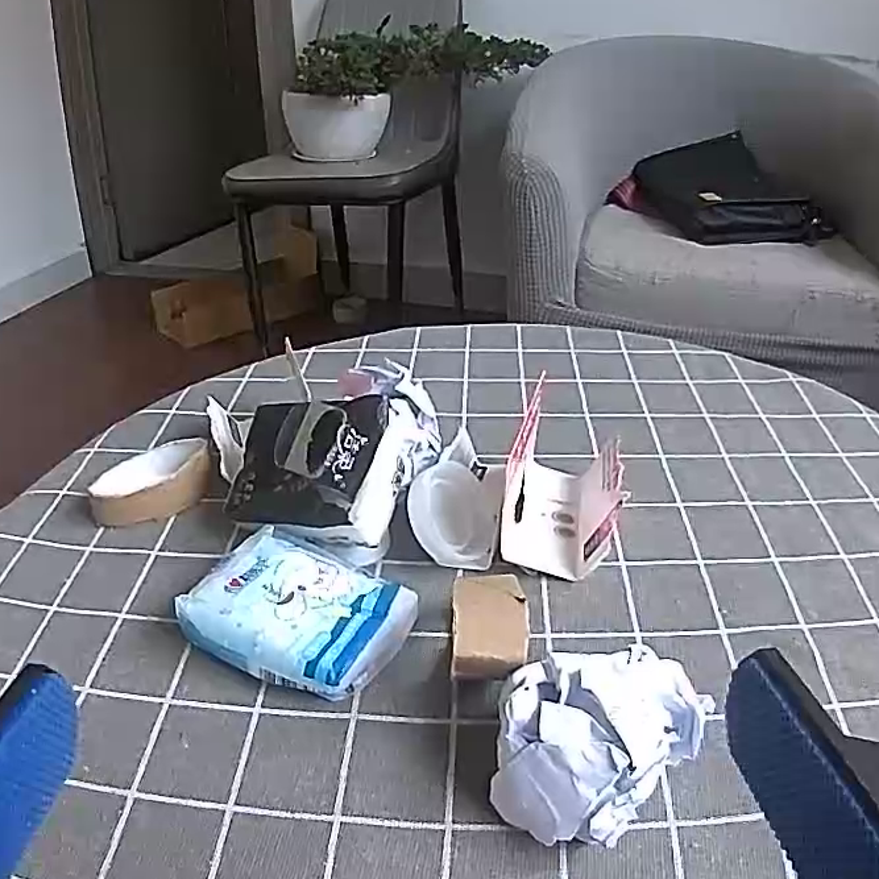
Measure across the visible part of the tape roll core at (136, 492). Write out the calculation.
True span ≈ 6.0 cm
Edge pixels: (89, 512), (211, 463)
Apparent span = √((211 − 89)² + (512 − 463)²) = 131 px
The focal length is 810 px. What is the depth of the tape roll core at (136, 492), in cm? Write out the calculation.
Depth = focal length × true span / apparent span = 810 × 6.0 / 131 = 37.1 cm
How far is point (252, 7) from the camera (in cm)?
274.4
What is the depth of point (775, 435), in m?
0.385
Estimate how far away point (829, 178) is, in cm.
121.0
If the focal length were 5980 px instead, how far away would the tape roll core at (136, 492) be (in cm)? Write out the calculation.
Depth = focal length × true span / apparent span = 5980 × 6.0 / 131 = 273.9 cm
